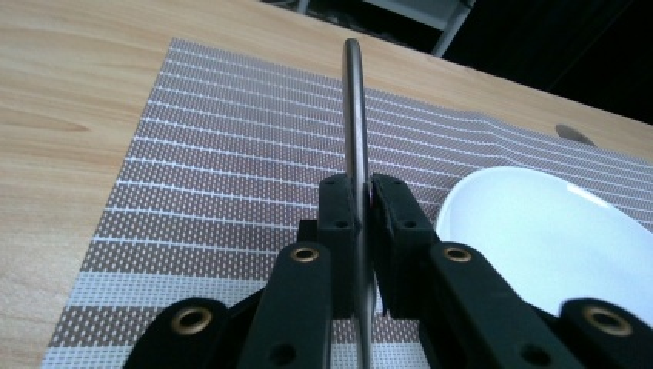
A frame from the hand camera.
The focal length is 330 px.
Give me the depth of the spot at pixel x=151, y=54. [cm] Roughly 19 cm
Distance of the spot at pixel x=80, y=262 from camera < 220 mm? Yes
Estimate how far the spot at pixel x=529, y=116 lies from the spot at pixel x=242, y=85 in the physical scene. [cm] Roughly 27 cm
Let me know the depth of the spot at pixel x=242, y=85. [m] Roughly 0.20 m
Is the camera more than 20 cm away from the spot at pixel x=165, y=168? No
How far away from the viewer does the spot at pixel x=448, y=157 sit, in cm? Roughly 22 cm
